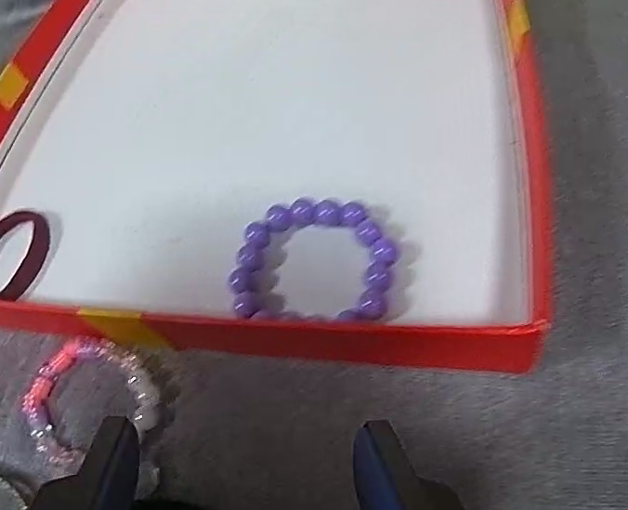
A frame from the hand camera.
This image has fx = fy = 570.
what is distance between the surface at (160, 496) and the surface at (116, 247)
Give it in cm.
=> 10.3 cm
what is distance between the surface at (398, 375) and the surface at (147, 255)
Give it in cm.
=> 10.5 cm
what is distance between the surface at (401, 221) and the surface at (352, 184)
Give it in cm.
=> 2.6 cm
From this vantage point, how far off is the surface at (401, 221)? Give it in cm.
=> 19.6 cm
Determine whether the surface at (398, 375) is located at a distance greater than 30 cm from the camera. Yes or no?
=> no
